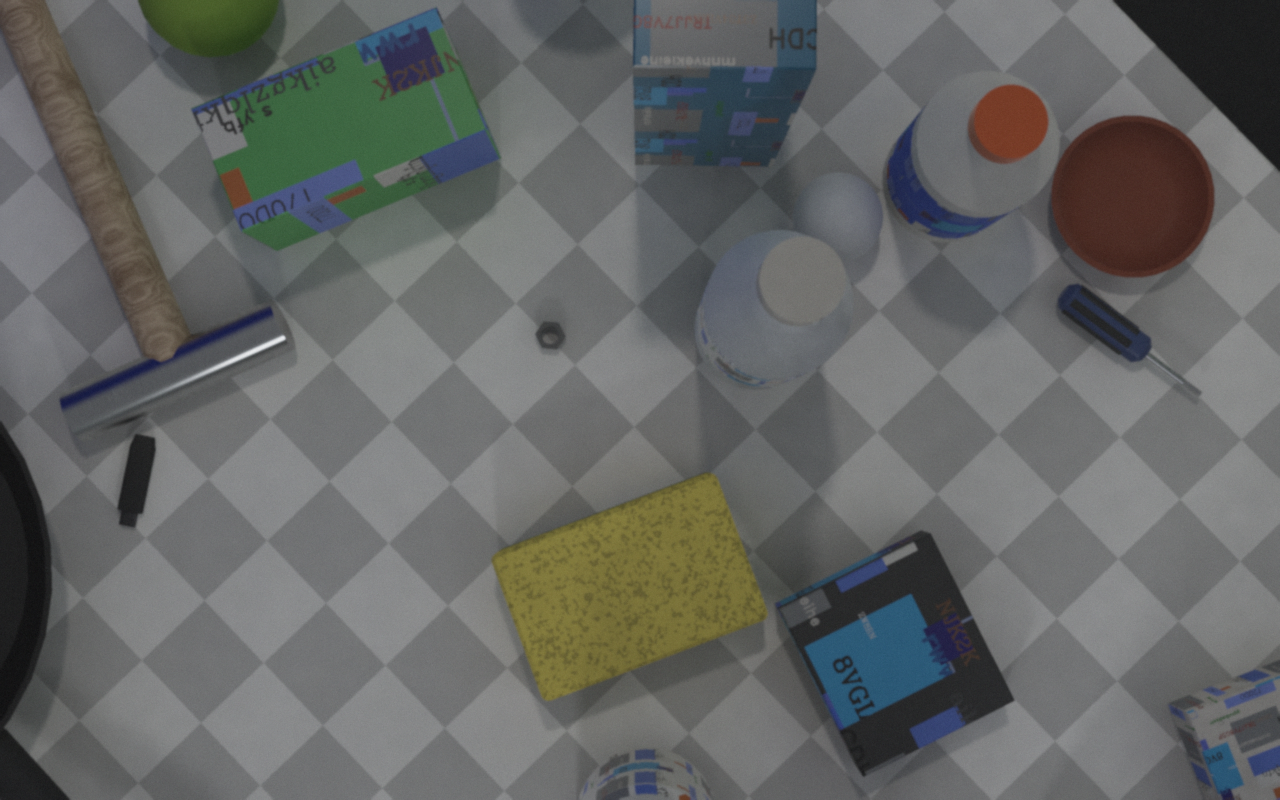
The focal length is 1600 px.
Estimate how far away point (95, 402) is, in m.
0.759
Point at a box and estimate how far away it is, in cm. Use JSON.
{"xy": [719, 78], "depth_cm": 60.1}
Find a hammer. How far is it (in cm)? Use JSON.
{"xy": [126, 254], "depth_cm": 76.2}
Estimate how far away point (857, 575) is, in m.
0.754
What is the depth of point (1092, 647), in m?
0.782
